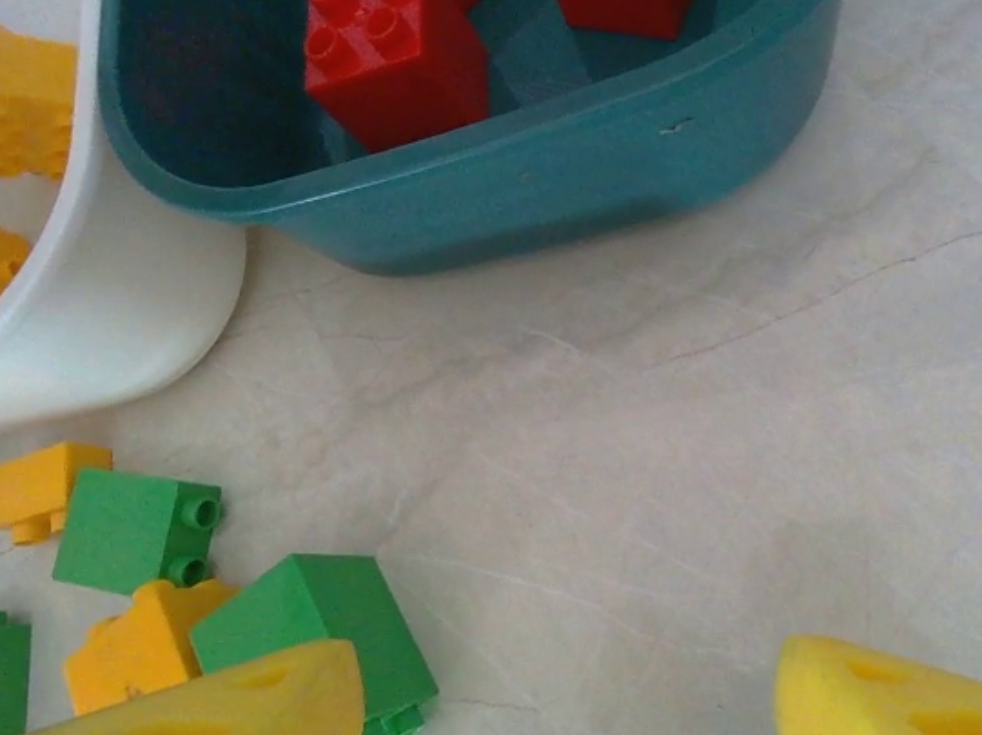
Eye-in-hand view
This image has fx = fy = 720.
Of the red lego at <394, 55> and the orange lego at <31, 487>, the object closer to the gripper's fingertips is the red lego.
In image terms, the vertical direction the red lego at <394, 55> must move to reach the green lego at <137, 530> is down.
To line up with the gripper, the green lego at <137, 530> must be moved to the right in this image.
